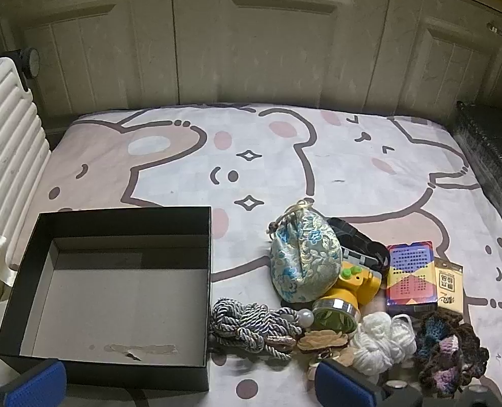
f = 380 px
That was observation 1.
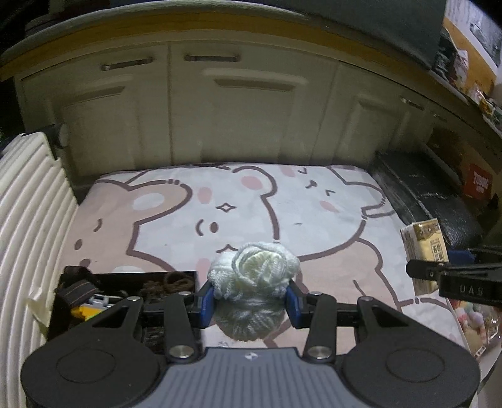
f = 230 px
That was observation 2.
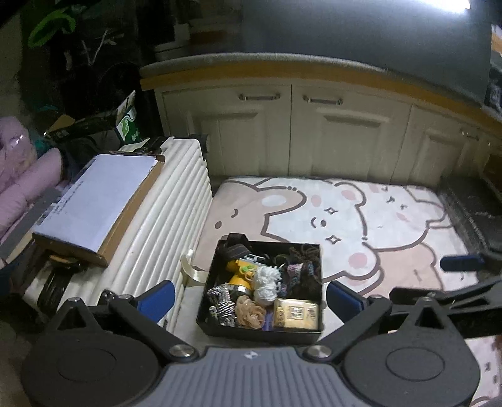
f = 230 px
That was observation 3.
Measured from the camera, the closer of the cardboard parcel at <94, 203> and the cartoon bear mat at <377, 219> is the cardboard parcel.
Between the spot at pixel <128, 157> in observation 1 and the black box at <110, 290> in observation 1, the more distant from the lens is the spot at pixel <128, 157> in observation 1.
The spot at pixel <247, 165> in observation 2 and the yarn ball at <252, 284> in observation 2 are 45.4 centimeters apart.
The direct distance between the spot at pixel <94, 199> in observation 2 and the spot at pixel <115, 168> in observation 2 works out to 11.0 centimeters.
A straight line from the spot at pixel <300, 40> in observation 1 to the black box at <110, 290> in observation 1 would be 52.2 centimeters long.
